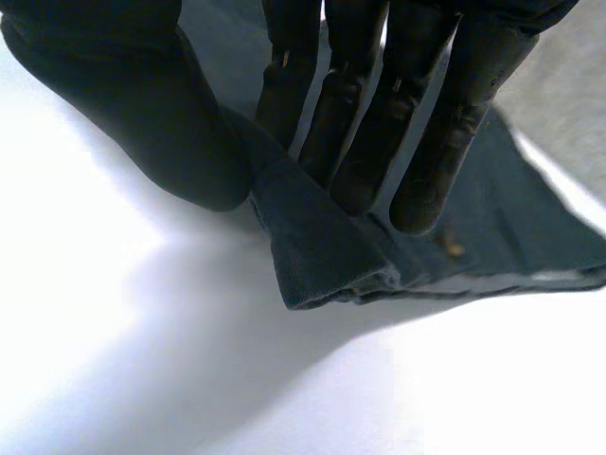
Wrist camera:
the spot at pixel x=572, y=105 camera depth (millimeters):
549
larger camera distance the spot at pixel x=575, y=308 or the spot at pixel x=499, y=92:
spot at pixel x=499, y=92
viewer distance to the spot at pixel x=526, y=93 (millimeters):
588
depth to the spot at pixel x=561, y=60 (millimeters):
547
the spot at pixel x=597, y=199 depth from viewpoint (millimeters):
549
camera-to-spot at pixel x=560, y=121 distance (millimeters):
564
